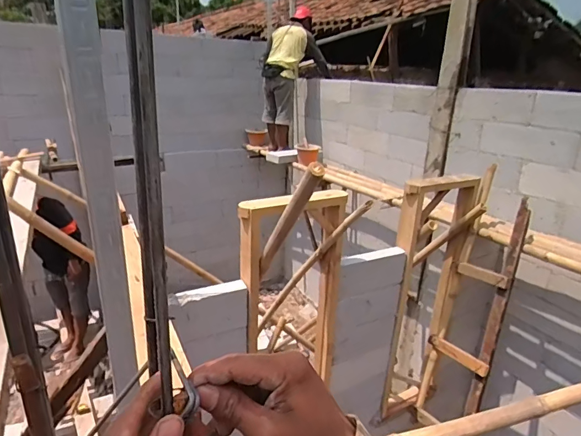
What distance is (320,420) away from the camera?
11.07 inches

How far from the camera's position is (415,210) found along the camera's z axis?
202.5 centimetres

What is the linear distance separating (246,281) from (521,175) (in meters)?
1.721

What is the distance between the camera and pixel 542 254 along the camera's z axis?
1901 millimetres

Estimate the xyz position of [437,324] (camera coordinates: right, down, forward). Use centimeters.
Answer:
(86.8, 63.2, 239.9)

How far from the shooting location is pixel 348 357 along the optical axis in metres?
2.156

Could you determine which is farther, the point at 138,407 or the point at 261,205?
the point at 261,205

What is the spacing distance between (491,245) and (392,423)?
124.0 cm

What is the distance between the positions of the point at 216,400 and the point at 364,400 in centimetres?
220.5

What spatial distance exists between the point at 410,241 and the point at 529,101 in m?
0.974

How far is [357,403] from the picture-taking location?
2.235 meters

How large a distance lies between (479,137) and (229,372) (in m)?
2.652

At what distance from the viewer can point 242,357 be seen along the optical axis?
0.962 feet

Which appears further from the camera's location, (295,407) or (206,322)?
(206,322)

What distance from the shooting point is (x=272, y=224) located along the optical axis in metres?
1.587

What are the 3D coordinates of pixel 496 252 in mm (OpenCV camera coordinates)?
(1271, 213, 2504)

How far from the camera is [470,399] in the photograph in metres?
2.145

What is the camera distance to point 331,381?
2.153m

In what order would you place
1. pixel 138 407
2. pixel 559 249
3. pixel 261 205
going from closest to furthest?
pixel 138 407, pixel 261 205, pixel 559 249

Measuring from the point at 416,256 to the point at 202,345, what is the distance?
146.0 centimetres

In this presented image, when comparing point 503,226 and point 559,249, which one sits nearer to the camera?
point 559,249

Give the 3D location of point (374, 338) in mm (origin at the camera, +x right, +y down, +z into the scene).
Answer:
(453, 651, 2189)

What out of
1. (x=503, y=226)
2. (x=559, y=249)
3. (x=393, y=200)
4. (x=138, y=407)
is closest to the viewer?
(x=138, y=407)
